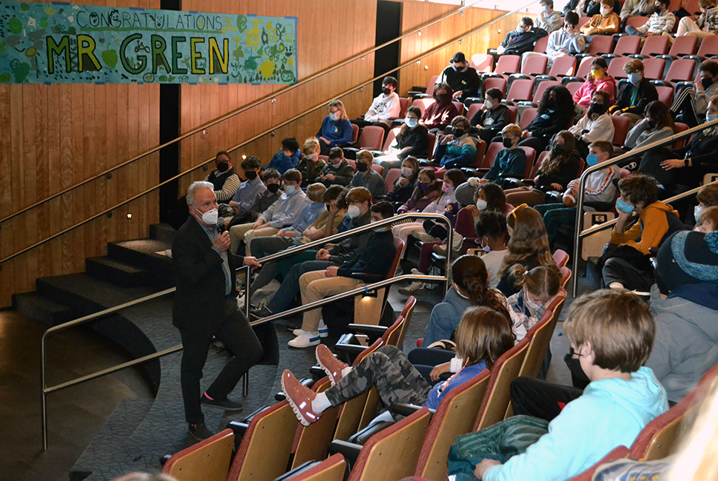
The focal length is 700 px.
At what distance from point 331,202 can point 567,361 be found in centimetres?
287

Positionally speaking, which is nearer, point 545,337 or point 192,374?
point 545,337

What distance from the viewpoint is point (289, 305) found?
4.96m

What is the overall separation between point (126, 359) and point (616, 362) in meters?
4.73

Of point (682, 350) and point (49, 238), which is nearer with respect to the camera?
point (682, 350)

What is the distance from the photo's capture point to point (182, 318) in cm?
341

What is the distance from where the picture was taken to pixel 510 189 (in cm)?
561

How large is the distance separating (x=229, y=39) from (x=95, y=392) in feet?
14.8

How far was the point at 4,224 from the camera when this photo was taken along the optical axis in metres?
6.73

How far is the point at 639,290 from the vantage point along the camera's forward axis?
12.4ft

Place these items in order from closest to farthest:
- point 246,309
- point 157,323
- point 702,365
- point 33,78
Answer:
point 702,365
point 246,309
point 157,323
point 33,78

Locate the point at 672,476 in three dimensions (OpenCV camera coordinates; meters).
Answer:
(0.22, 0.17, 0.50)

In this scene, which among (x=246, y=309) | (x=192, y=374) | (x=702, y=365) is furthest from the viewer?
(x=246, y=309)

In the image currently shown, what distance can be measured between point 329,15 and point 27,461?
6.50m

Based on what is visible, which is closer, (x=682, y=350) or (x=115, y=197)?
(x=682, y=350)

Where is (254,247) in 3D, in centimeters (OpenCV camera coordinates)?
(-86, 6, 579)

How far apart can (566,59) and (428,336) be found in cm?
563

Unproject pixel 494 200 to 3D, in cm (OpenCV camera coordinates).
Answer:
(88, -26, 458)

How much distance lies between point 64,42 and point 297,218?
3.02 metres

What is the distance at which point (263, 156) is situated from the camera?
27.8 ft

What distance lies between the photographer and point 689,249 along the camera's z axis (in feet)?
8.32

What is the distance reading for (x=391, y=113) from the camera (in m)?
8.47

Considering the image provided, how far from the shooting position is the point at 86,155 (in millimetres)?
7176
